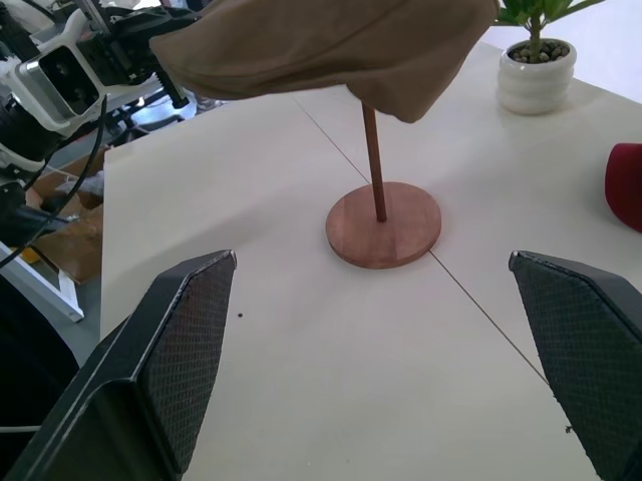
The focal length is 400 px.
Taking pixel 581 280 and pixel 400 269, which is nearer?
pixel 581 280

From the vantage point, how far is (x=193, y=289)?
0.07 metres

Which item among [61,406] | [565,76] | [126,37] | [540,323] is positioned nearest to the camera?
[61,406]

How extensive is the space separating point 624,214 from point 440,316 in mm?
228

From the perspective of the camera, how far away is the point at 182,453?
69 mm

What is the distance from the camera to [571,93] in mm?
613

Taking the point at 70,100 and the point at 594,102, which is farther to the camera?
the point at 594,102

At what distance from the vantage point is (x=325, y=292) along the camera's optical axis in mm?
441

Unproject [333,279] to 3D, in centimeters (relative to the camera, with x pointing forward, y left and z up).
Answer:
(45.2, -1.9, -4.4)

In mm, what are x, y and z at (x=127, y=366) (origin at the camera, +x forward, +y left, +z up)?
(58, 28, -19)

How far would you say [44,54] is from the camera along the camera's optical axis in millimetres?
285

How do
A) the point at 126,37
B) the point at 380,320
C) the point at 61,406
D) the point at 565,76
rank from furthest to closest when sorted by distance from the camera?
the point at 565,76 > the point at 380,320 > the point at 126,37 > the point at 61,406

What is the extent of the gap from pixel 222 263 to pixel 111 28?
29.0cm

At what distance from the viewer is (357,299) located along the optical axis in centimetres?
42.5

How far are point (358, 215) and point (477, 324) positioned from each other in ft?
0.65

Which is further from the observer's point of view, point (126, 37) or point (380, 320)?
point (380, 320)

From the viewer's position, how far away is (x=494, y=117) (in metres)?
0.61

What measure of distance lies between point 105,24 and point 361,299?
0.33 metres

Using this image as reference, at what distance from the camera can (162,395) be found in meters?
0.06

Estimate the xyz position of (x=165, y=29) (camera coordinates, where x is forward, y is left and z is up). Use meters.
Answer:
(0.297, 0.116, 0.160)

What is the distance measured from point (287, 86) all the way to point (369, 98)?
2.21 inches

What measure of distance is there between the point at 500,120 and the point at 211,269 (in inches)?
24.66

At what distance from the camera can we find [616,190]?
43.2 cm
